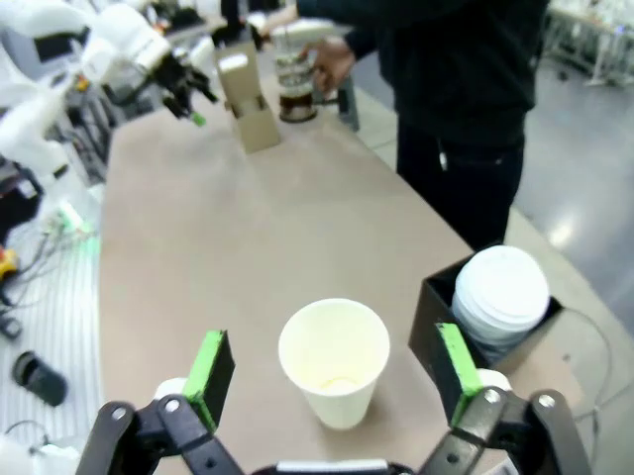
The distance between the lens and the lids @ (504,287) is 30.0 centimeters.
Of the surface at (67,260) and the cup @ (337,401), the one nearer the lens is the cup @ (337,401).
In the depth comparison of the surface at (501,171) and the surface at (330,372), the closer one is the surface at (330,372).
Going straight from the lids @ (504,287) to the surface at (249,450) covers 32.7 centimeters.
